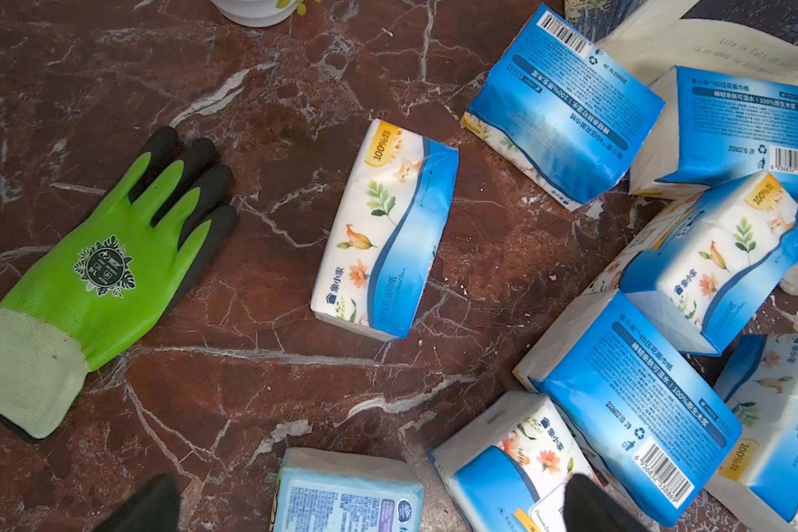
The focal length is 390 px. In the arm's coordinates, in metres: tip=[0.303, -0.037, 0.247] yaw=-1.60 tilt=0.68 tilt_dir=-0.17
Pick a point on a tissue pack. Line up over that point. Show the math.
Tissue pack: pixel (349, 500)
Where the gripper would land: (344, 399)
Error right in the image ≈ 0.002 m
Error up in the image ≈ -0.056 m
Image right, in the arm's axes = (cos(yaw), sin(yaw)) = (cos(-1.60), sin(-1.60)) = (-0.029, -1.000)
Image up, in the arm's axes = (-sin(yaw), cos(yaw)) = (1.000, -0.029)
Move = error right · image right + error up · image up = 0.002 · (-0.029, -1.000) + (-0.056) · (1.000, -0.029) = (-0.056, 0.000) m
New position = tip + move = (0.303, -0.037) + (-0.056, 0.000) = (0.247, -0.037) m
Distance to move = √((-0.056)² + 0.000²) = 0.056 m
Lined up already (within 0.02 m)? 0.056 ≥ 0.02, so no
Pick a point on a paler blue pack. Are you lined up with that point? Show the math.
Paler blue pack: pixel (561, 109)
Where the gripper would land: (344, 399)
Error right in the image ≈ 0.164 m
Error up in the image ≈ 0.210 m
Image right, in the arm's axes = (cos(yaw), sin(yaw)) = (cos(-1.60), sin(-1.60)) = (-0.029, -1.000)
Image up, in the arm's axes = (-sin(yaw), cos(yaw)) = (1.000, -0.029)
Move = error right · image right + error up · image up = 0.164 · (-0.029, -1.000) + 0.210 · (1.000, -0.029) = (0.205, -0.170) m
New position = tip + move = (0.303, -0.037) + (0.205, -0.170) = (0.508, -0.207) m
Distance to move = √(0.205² + (-0.170)²) = 0.266 m
Lined up (within 0.02 m)? 0.266 ≥ 0.02, so no
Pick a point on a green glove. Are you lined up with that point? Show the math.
Green glove: pixel (94, 295)
Where the gripper would land: (344, 399)
Error right in the image ≈ -0.194 m
Error up in the image ≈ 0.075 m
Image right, in the arm's axes = (cos(yaw), sin(yaw)) = (cos(-1.60), sin(-1.60)) = (-0.029, -1.000)
Image up, in the arm's axes = (-sin(yaw), cos(yaw)) = (1.000, -0.029)
Move = error right · image right + error up · image up = -0.194 · (-0.029, -1.000) + 0.075 · (1.000, -0.029) = (0.081, 0.192) m
New position = tip + move = (0.303, -0.037) + (0.081, 0.192) = (0.384, 0.155) m
Distance to move = √(0.081² + 0.192²) = 0.208 m
Lined up (within 0.02 m)? 0.208 ≥ 0.02, so no
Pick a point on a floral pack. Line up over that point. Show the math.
Floral pack: pixel (704, 264)
Where the gripper would land: (344, 399)
Error right in the image ≈ 0.253 m
Error up in the image ≈ 0.092 m
Image right, in the arm's axes = (cos(yaw), sin(yaw)) = (cos(-1.60), sin(-1.60)) = (-0.029, -1.000)
Image up, in the arm's axes = (-sin(yaw), cos(yaw)) = (1.000, -0.029)
Move = error right · image right + error up · image up = 0.253 · (-0.029, -1.000) + 0.092 · (1.000, -0.029) = (0.085, -0.256) m
New position = tip + move = (0.303, -0.037) + (0.085, -0.256) = (0.388, -0.293) m
Distance to move = √(0.085² + (-0.256)²) = 0.270 m
Lined up already (within 0.02 m)? 0.270 ≥ 0.02, so no
